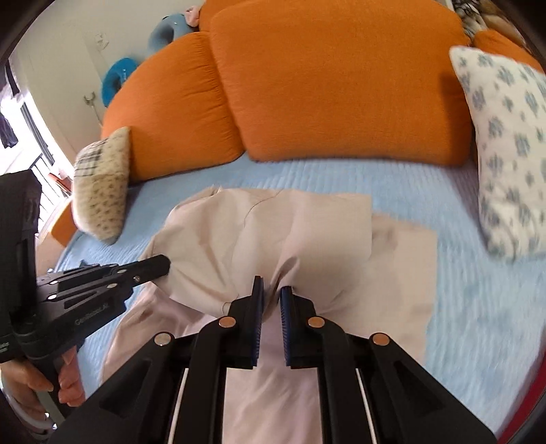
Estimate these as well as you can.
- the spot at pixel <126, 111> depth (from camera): 0.491m
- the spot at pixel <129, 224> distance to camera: 0.573m
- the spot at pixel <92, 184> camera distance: 0.455m
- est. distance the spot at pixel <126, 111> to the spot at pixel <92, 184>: 0.261m
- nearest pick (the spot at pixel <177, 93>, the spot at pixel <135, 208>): The spot at pixel <177, 93>
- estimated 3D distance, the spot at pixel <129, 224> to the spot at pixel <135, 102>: 0.394m
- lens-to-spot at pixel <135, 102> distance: 0.469m
